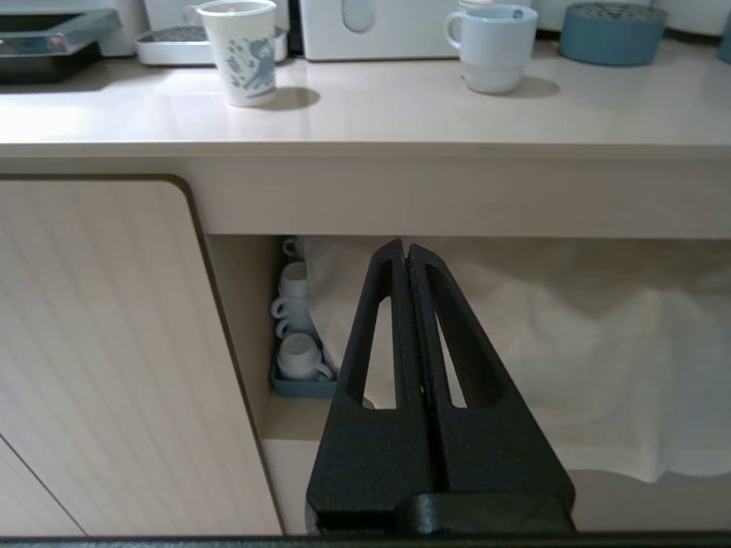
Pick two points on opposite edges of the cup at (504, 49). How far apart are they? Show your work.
Actual span: about 7.8 cm
Opposite edges: (458, 49), (532, 49)
Span in the image = 532 - 458 = 74 px
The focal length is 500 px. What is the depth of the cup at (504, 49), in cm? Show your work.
Distance = focal length * actual span / span in the image = 500 * 7.8 / 74 = 52.7 cm
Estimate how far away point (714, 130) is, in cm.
46.2
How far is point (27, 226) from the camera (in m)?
0.517
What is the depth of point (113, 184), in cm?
47.9
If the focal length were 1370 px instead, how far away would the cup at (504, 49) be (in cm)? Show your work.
Distance = focal length * actual span / span in the image = 1370 * 7.8 / 74 = 144.4 cm
